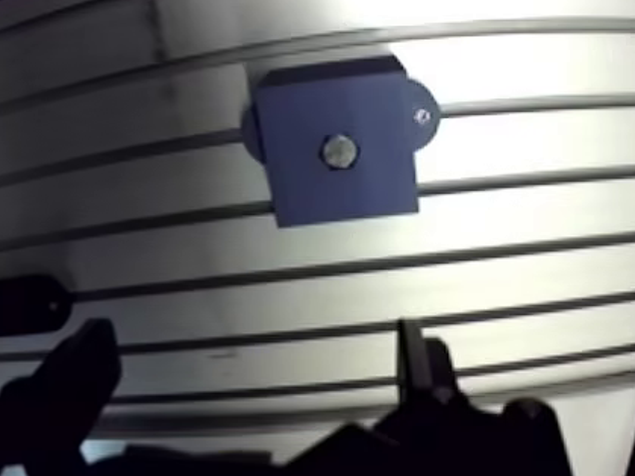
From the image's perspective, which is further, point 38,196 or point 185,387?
point 185,387

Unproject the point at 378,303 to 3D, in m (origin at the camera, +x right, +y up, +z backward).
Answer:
(0.042, -0.046, -0.402)

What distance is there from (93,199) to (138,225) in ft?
0.122

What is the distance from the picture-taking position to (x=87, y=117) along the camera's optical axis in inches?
13.89

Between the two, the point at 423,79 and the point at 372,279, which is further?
the point at 372,279

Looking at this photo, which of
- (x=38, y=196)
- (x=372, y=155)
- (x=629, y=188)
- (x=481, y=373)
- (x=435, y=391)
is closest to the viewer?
(x=435, y=391)

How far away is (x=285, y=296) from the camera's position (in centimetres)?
40.3

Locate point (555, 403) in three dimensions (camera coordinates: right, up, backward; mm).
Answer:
(189, -132, -422)

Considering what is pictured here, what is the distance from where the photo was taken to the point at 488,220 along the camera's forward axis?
1.217 ft

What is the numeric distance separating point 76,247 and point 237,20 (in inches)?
7.76

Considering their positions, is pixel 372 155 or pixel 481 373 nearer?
pixel 372 155

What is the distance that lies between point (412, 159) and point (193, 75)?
0.486 ft

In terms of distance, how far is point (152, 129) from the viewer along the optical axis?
35.5cm

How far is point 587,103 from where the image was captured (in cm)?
33.8

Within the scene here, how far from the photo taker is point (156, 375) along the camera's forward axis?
43.8 centimetres

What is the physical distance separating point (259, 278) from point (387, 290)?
88 mm

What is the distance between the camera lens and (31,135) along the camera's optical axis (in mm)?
359

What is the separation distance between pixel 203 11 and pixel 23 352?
31.3 centimetres

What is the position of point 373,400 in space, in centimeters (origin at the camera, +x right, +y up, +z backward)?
(4.3, -12.7, -43.9)

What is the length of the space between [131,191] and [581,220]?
0.304 m

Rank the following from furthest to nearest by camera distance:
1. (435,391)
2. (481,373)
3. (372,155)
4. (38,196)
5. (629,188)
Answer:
(481,373) > (38,196) > (629,188) > (372,155) > (435,391)

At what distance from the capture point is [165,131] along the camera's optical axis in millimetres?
355

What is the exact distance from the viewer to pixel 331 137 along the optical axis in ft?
0.923
